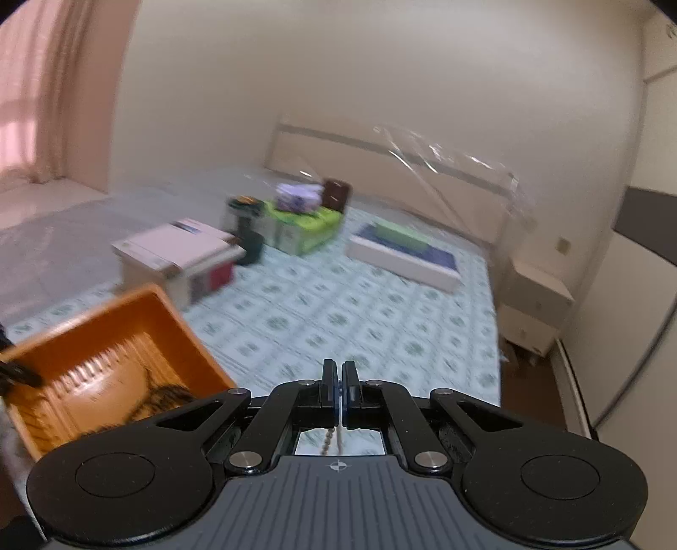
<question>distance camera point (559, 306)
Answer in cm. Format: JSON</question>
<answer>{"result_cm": 148.3}</answer>
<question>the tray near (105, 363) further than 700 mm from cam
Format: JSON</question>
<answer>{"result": false}</answer>
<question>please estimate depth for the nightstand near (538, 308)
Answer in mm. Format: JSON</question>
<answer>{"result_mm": 1540}</answer>
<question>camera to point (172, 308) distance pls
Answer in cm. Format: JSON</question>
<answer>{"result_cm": 38.7}</answer>
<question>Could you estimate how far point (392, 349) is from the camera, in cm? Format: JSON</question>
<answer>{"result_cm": 63.1}</answer>
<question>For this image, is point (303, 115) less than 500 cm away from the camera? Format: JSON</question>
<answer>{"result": true}</answer>
